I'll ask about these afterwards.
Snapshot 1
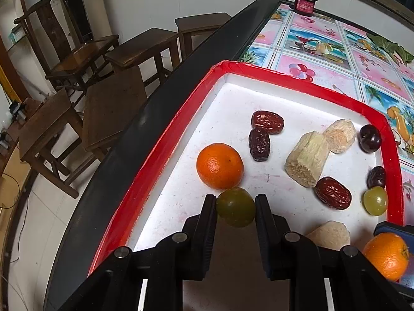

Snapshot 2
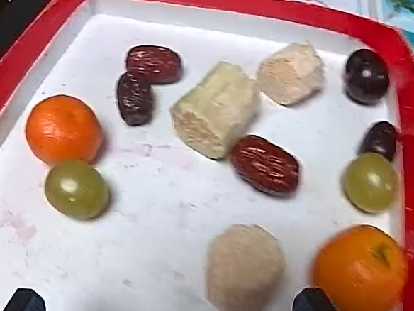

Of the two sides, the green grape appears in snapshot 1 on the right.
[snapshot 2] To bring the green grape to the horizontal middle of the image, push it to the right.
